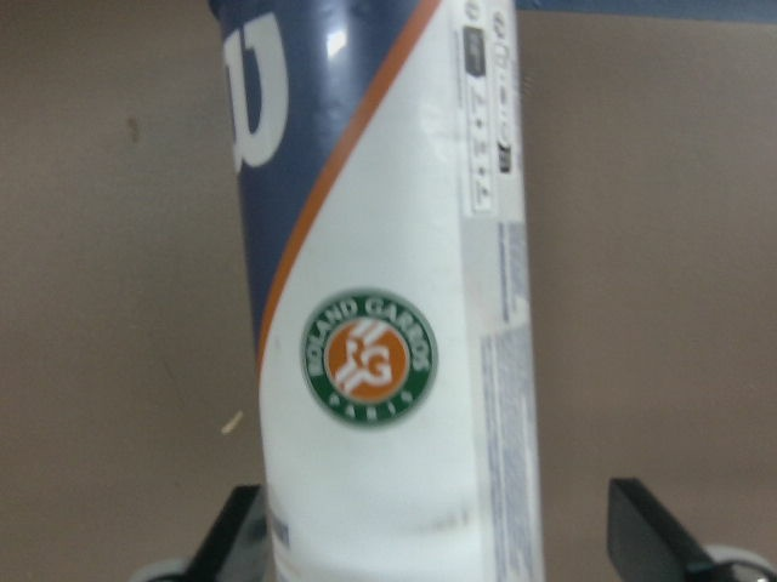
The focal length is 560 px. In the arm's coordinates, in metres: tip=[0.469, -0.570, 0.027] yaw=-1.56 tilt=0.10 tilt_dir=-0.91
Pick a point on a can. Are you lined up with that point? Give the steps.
Can: pixel (376, 114)
Where the gripper would land: (417, 454)
Offset right in the image ≈ -0.017 m
Offset up in the image ≈ 0.090 m
Image right, in the arm's axes = (cos(yaw), sin(yaw)) = (cos(-1.56), sin(-1.56)) = (0.011, -1.000)
Image up, in the arm's axes = (-sin(yaw), cos(yaw)) = (1.000, 0.011)
Move = offset right * image right + offset up * image up = -0.017 * (0.011, -1.000) + 0.090 * (1.000, 0.011) = (0.090, 0.018) m
New position = tip + move = (0.469, -0.570) + (0.090, 0.018) = (0.559, -0.552) m
Distance to move = sqrt(0.090^2 + 0.018^2) = 0.092 m
Lined up (within 0.02 m)? 0.092 >= 0.02, so no
